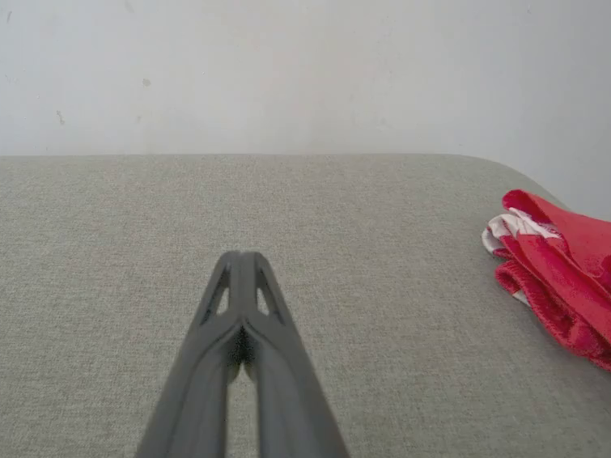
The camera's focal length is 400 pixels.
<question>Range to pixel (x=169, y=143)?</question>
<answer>Roughly 52.6 centimetres.</answer>
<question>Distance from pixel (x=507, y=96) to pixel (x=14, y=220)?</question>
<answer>About 57.9 centimetres, straight-line.</answer>
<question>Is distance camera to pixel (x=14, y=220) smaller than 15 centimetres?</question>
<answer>Nope.</answer>
